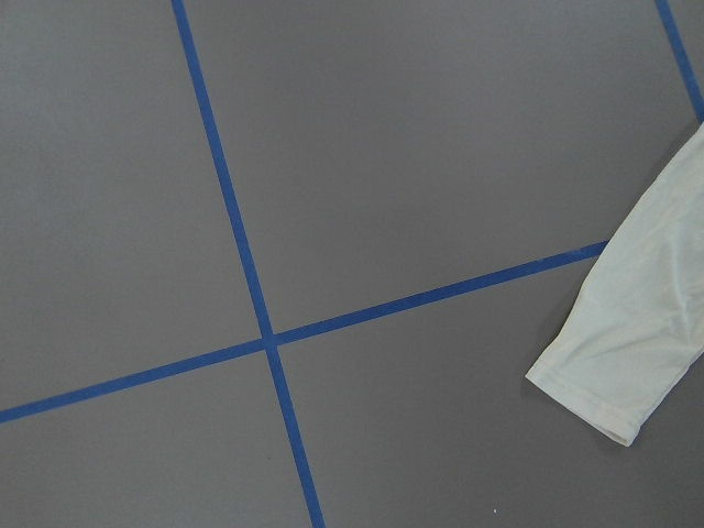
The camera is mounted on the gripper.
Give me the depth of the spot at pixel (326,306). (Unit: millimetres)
426

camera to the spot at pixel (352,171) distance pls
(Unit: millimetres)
433

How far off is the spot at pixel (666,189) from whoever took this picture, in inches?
16.4

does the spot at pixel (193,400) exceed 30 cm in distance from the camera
yep

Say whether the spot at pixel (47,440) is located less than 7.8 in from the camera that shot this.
nope

